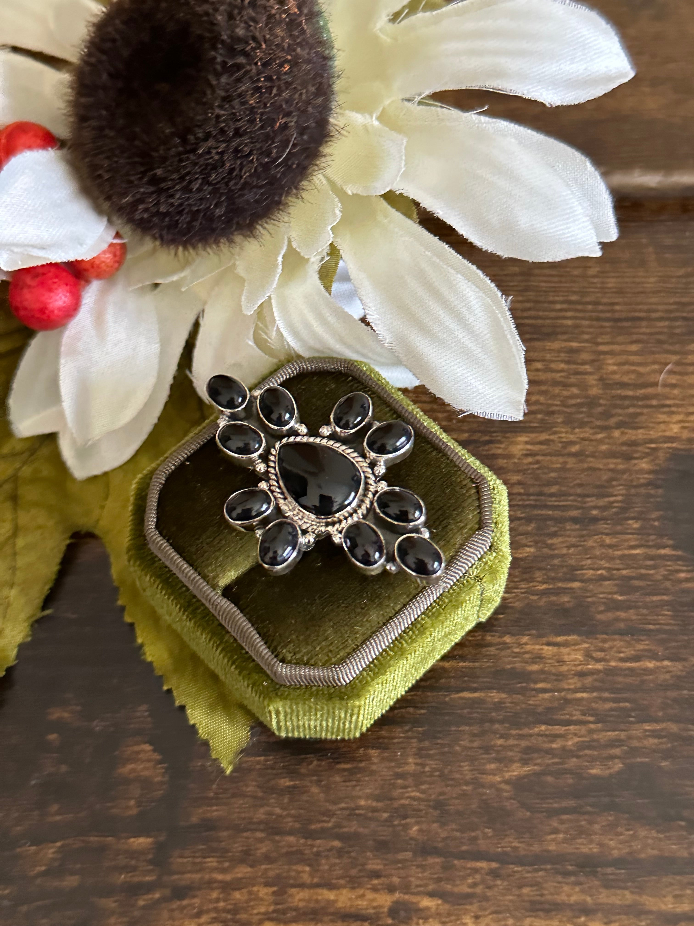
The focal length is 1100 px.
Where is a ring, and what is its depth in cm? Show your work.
Location: (322, 481)
Edge pixels: (207, 394), (444, 568)
Size in the image = sqrt((444 - 207)^2 + (568 - 394)^2) = 294 px
Real size ≈ 4.4 cm
Distance = focal length * real size / size in the image = 1100 * 4.4 / 294 = 16.5 cm
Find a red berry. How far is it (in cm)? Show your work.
Location: (44, 296)
Edge pixels: (9, 296), (81, 296)
Size in the image = 81 - 9 = 72 px
Real size ≈ 1.1 cm
Distance = focal length * real size / size in the image = 1100 * 1.1 / 72 = 16.8 cm
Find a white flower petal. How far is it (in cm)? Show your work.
Location: (503, 184)
Edge pixels: (383, 118), (614, 236)
Size in the image = sqrt((614 - 383)^2 + (236 - 118)^2) = 259 px
Real size ≈ 3.7 cm
Distance = focal length * real size / size in the image = 1100 * 3.7 / 259 = 15.7 cm
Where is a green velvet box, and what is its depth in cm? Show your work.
Location: (322, 603)
Edge pixels: (141, 589), (508, 556)
Size in the image = sqrt((508 - 141)^2 + (589 - 556)^2) = 368 px
Real size ≈ 5.5 cm
Distance = focal length * real size / size in the image = 1100 * 5.5 / 368 = 16.4 cm
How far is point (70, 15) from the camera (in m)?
0.157
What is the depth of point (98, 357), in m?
0.167
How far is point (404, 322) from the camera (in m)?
0.159
